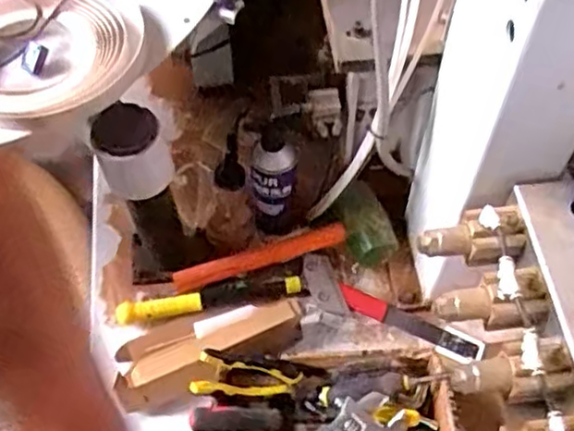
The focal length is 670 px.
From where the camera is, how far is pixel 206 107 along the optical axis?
1.155 metres

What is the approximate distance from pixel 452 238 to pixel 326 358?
10.23 inches

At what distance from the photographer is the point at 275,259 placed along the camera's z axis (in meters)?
0.967

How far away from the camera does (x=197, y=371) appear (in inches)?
31.20

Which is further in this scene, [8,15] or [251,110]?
[251,110]

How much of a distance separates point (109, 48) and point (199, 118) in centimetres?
37.3

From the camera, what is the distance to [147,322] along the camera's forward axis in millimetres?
929

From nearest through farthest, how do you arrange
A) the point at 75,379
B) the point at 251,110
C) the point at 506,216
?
the point at 75,379, the point at 506,216, the point at 251,110

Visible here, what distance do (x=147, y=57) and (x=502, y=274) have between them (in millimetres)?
466

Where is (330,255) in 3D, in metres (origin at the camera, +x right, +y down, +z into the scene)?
(0.066, 0.061, 0.995)

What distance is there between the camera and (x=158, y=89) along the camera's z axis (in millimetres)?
1187

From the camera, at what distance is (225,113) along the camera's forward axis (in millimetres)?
1132

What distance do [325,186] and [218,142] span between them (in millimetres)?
228

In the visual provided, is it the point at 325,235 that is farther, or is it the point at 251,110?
the point at 251,110

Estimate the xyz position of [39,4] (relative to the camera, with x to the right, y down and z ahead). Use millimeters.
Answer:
(-283, -241, 779)

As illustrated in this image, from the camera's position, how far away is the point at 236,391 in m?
0.815

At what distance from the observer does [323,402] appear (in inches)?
33.11

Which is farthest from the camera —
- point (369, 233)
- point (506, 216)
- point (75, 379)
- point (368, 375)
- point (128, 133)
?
point (369, 233)

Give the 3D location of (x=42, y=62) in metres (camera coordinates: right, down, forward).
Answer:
(-0.265, -0.166, 0.738)

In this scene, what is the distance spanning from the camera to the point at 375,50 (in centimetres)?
78.0

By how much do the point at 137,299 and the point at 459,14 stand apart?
22.51 inches

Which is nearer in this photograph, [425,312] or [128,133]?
[128,133]

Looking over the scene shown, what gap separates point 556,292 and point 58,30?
1.981ft
